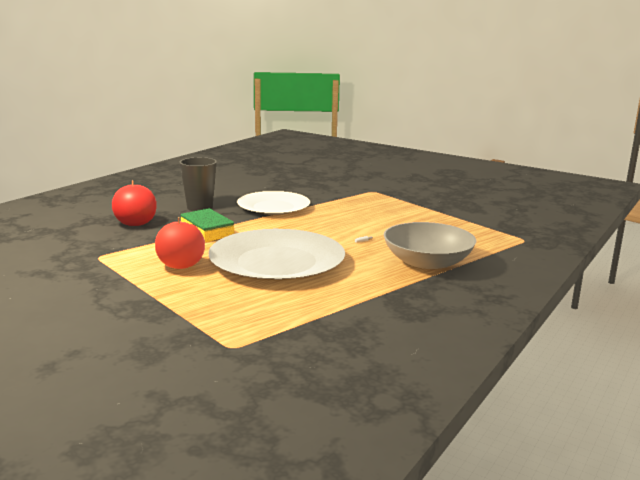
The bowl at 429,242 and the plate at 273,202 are 0.38 m apart.
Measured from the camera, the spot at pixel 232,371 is 0.83 m away.
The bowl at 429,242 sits 1.22 m from the camera.
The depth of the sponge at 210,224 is 1.24 m.
